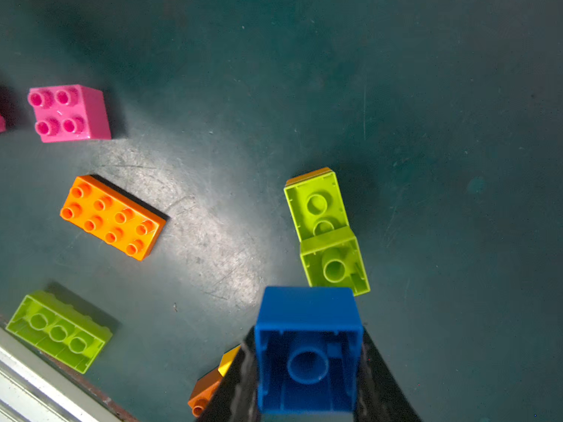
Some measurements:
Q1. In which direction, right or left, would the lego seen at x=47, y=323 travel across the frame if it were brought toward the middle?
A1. right

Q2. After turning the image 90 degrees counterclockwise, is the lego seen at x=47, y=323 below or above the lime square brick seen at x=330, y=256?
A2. below

